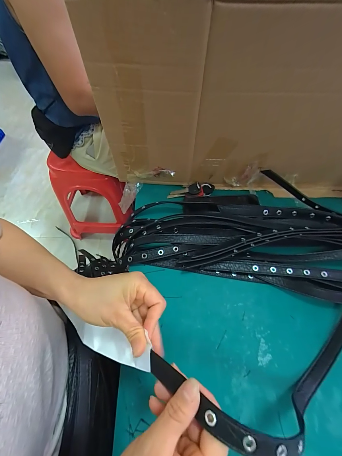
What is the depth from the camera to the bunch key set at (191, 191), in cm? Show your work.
Opposite edges: (171, 191), (214, 189)
Physical span parallel to the image plane ≈ 9.8 cm
Apparent span = √((214 − 171)² + (191 − 189)²) = 43 px
Focal length ≈ 210 px
Distance from the camera = focal length × physical span / apparent span = 210 × 9.8 / 43 = 47.9 cm
